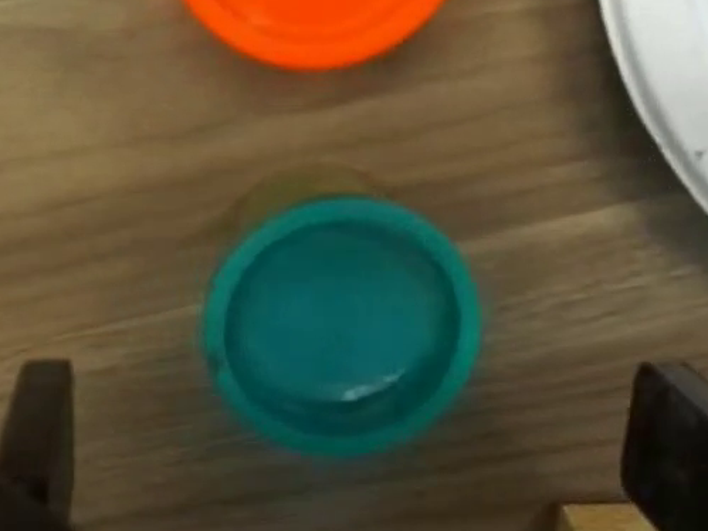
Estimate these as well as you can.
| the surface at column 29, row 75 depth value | 221 millimetres. |
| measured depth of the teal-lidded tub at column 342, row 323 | 222 millimetres. |
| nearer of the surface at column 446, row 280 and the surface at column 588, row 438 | The surface at column 446, row 280. |
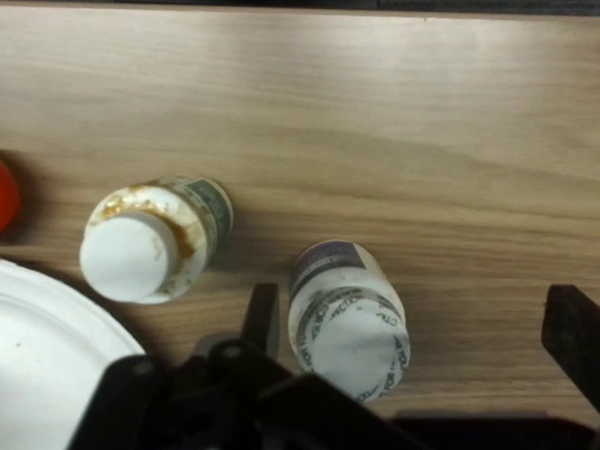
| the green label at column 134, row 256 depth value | 151 millimetres. |
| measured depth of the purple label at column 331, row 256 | 215 millimetres. |
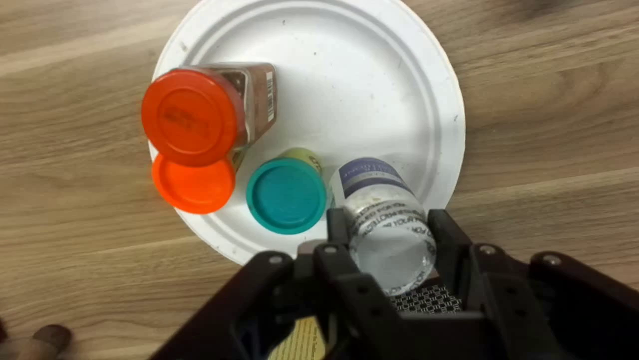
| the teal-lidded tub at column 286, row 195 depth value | 229 millimetres. |
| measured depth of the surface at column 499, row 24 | 234 millimetres. |
